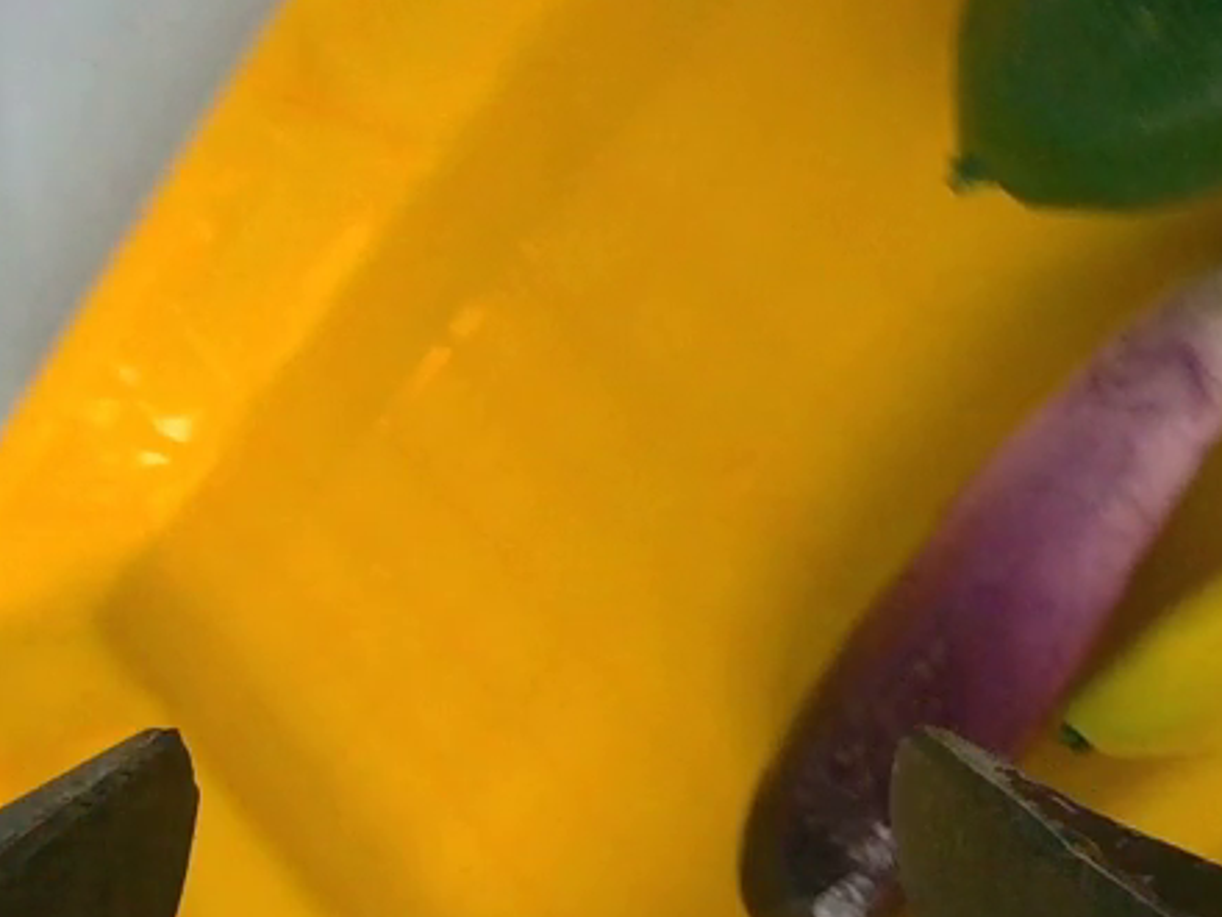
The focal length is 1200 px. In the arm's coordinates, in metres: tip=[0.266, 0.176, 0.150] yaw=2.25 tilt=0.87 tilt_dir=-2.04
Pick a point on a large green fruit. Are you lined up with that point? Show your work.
Large green fruit: pixel (1162, 59)
Where the gripper would land if it went straight down: (801, 638)
Error right in the picture: about 0.067 m
Error up in the picture: about 0.099 m
Picture right, in the arm's axes = (cos(yaw), sin(yaw)) = (cos(2.25), sin(2.25)) = (-0.628, 0.778)
Picture up, in the arm's axes = (-sin(yaw), cos(yaw)) = (-0.778, -0.628)
Move = error right * picture right + error up * picture up = 0.067 * (-0.628, 0.778) + 0.099 * (-0.778, -0.628) = (-0.119, -0.010) m
Goal = tip + move = (0.266, 0.176) + (-0.119, -0.010) = (0.147, 0.166) m
Distance to move = sqrt((-0.119)^2 + (-0.010)^2) = 0.119 m
Lined up (within 0.02 m)? 0.119 >= 0.02, so no
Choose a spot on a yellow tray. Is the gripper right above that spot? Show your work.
Yellow tray: pixel (556, 351)
Where the gripper would land if it went straight down: (801, 638)
Error right in the picture: about -0.058 m
Error up in the picture: about 0.065 m
Picture right, in the arm's axes = (cos(yaw), sin(yaw)) = (cos(2.25), sin(2.25)) = (-0.628, 0.778)
Picture up, in the arm's axes = (-sin(yaw), cos(yaw)) = (-0.778, -0.628)
Move = error right * picture right + error up * picture up = -0.058 * (-0.628, 0.778) + 0.065 * (-0.778, -0.628) = (-0.014, -0.086) m
Goal = tip + move = (0.266, 0.176) + (-0.014, -0.086) = (0.252, 0.090) m
Distance to move = sqrt((-0.014)^2 + (-0.086)^2) = 0.087 m
Lined up (within 0.02 m)? 0.087 >= 0.02, so no
